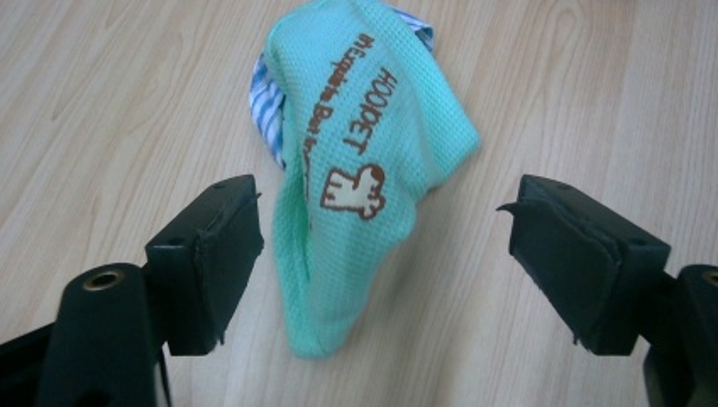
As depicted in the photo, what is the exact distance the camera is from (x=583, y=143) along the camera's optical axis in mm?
190

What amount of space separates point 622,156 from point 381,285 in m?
0.138

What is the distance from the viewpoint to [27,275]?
219 mm

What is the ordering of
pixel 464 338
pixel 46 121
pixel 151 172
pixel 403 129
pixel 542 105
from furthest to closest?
pixel 46 121, pixel 151 172, pixel 542 105, pixel 464 338, pixel 403 129

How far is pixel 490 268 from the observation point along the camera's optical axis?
0.181m

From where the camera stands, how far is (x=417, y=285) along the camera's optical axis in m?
0.184

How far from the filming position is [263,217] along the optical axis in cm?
20.7

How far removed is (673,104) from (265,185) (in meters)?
0.222

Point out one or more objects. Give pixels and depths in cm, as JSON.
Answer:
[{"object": "cloth", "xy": [364, 170], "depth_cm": 14.0}]

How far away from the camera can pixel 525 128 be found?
0.197m

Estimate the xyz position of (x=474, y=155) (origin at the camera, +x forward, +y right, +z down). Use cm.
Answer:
(19.7, 6.2, -2.6)

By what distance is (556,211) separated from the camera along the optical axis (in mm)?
85

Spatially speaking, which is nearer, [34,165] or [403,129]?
[403,129]

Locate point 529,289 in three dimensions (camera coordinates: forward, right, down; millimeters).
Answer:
(176, 82, 41)

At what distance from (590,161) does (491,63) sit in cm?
7.6

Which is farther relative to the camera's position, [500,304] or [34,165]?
[34,165]

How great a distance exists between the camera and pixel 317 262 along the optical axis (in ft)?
0.490

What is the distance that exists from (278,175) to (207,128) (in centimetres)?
5.9
